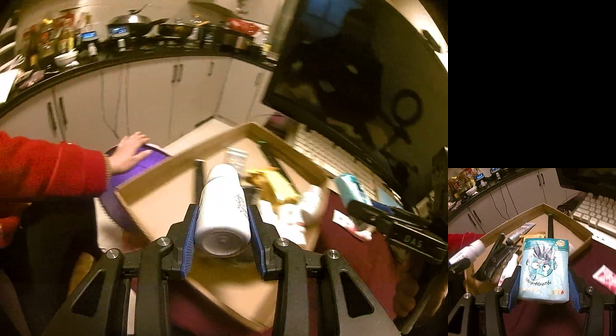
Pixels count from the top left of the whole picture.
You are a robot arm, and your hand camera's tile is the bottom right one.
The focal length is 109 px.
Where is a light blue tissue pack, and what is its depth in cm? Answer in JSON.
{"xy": [545, 261], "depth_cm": 11.4}
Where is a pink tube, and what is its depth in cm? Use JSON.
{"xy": [612, 282], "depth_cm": 16.1}
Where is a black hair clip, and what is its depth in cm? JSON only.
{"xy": [499, 257], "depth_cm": 22.6}
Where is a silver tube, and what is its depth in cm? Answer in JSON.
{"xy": [520, 231], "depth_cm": 29.4}
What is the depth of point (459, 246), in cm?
37.9
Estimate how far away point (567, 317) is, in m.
0.150
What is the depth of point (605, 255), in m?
0.214
